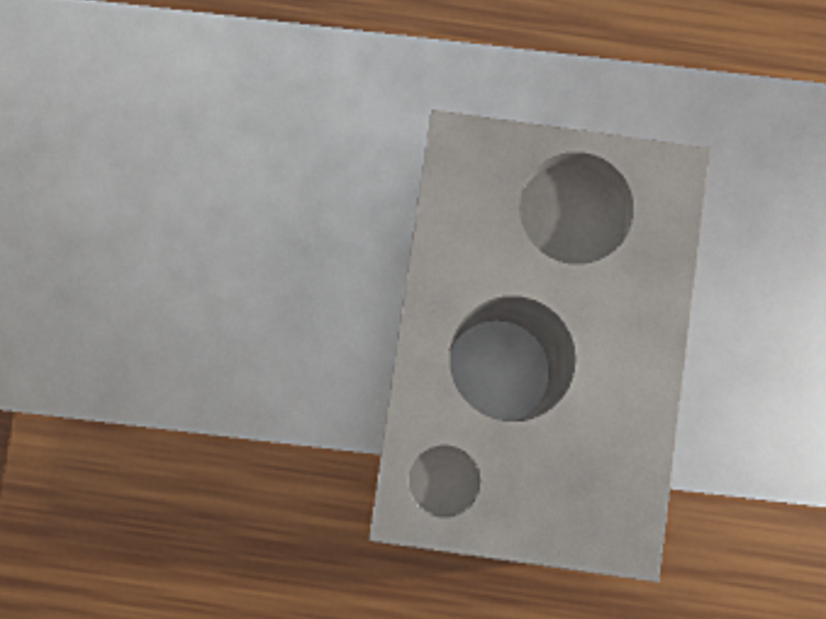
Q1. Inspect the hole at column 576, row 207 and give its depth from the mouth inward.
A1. 16 millimetres

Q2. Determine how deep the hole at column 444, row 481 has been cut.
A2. 10 millimetres

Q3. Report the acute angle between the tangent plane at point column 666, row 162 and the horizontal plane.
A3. 0°

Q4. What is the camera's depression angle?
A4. 82°

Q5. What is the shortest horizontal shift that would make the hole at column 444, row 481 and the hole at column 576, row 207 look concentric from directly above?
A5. 119 millimetres

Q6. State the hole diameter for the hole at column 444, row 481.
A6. 28 millimetres

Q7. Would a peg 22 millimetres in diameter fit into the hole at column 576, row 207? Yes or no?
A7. yes

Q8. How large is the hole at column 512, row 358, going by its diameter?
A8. 49 millimetres

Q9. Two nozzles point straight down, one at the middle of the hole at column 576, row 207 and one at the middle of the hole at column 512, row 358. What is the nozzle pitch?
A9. 65 millimetres

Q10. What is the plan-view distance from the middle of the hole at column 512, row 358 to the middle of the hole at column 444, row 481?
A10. 54 millimetres

